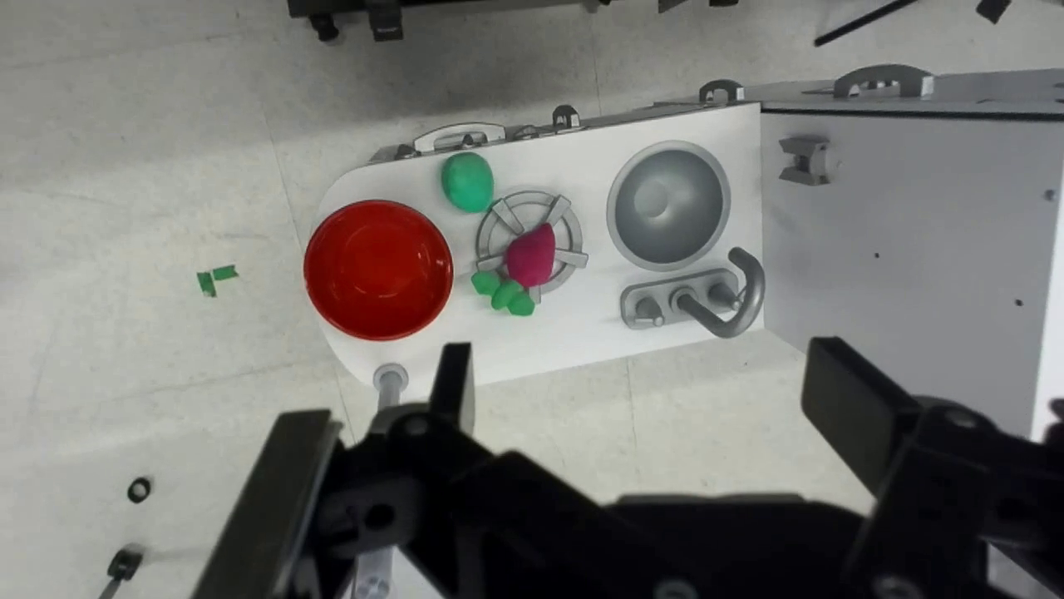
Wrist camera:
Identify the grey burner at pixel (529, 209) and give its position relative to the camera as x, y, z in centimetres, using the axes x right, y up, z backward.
(-0.3, 11.5, -76.0)

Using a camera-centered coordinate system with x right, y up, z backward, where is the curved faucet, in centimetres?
(27.7, -0.1, -79.5)

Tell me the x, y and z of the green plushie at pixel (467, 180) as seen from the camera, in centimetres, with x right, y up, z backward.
(-7.5, 14.1, -70.8)

